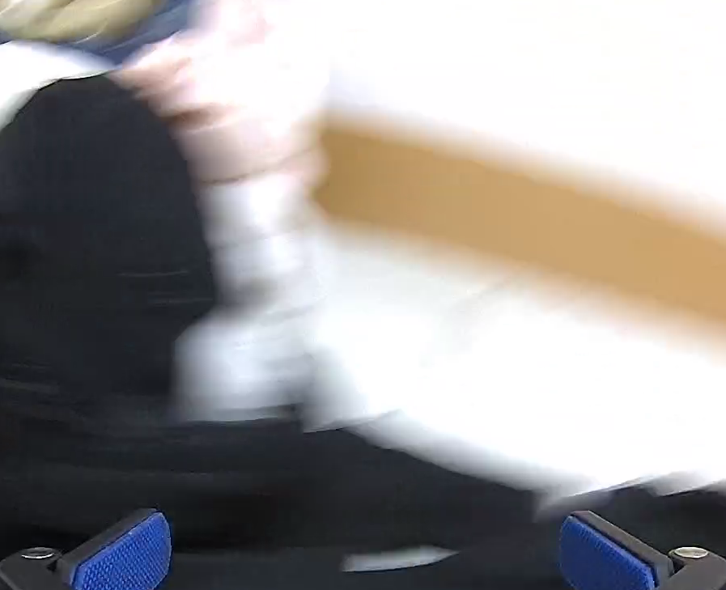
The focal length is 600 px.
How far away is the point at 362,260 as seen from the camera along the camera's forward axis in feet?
3.314

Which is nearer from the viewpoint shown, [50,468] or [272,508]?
[50,468]

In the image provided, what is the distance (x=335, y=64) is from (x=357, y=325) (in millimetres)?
568

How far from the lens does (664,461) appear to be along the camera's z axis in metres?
0.558

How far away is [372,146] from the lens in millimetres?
1077

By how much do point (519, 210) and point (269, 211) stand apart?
547mm

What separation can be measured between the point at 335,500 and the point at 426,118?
79.9 cm

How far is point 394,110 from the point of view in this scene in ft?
3.463

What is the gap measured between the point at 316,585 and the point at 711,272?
92.7cm

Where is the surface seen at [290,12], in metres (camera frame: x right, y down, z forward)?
(-0.138, -0.544, 1.061)

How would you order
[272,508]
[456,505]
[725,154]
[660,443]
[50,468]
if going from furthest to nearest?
[725,154] → [660,443] → [456,505] → [272,508] → [50,468]

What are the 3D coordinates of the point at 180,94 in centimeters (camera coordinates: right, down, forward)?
(-17.6, -19.9, 54.8)

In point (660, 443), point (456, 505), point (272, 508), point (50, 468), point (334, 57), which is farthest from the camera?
point (334, 57)

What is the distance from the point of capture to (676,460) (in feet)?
1.846

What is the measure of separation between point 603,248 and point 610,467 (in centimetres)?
54.4

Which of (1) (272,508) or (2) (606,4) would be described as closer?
(1) (272,508)

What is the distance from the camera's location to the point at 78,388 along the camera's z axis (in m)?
0.301

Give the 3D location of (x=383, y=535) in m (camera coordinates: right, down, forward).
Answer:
(0.014, 0.162, 0.386)

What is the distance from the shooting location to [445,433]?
53.8cm

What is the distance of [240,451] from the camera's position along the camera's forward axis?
1.060 ft

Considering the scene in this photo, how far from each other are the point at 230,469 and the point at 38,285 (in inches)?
5.92

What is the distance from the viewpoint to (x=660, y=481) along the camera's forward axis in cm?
52.0

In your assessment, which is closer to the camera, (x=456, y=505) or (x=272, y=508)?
(x=272, y=508)
